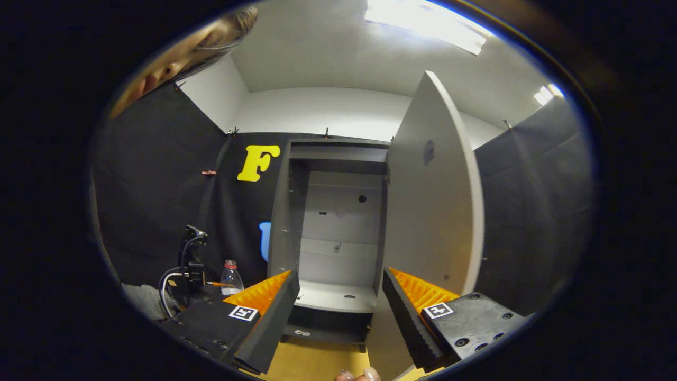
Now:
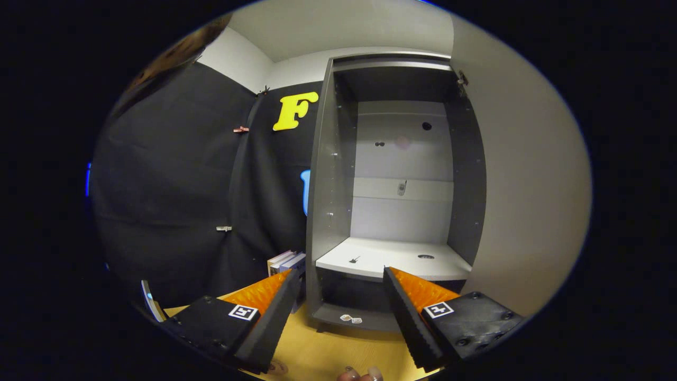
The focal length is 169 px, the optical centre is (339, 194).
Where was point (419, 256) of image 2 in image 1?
[345, 296]
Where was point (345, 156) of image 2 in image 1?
[294, 222]
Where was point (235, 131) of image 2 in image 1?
[203, 173]
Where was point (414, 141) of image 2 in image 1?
[350, 212]
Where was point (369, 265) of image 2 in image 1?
[309, 301]
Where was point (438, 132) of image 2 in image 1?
[371, 204]
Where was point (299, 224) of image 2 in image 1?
[257, 267]
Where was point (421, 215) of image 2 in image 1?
[351, 267]
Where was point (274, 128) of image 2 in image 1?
[238, 177]
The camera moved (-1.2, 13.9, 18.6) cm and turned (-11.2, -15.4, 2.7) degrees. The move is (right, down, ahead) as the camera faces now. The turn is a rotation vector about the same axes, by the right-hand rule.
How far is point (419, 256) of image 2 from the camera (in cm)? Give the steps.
Match in image 1: (345, 296)
Lens distortion: too large to triangulate
Depth by eye ≈ 36.1 cm
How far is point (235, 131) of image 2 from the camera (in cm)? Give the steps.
Match in image 1: (203, 173)
Lens distortion: too large to triangulate
Depth by eye ≈ 84.4 cm
